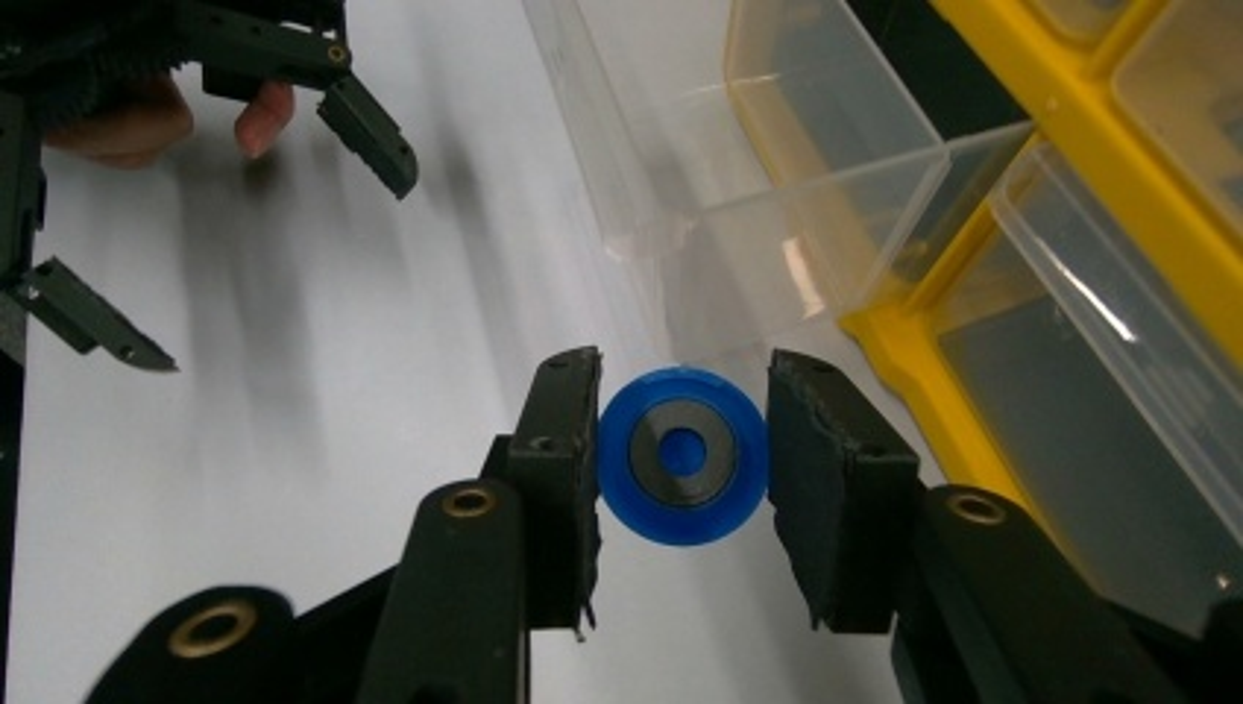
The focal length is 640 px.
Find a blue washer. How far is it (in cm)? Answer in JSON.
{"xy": [684, 432], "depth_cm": 8.7}
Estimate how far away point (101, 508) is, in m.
0.21
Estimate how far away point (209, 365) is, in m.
0.24
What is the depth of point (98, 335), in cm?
16.9
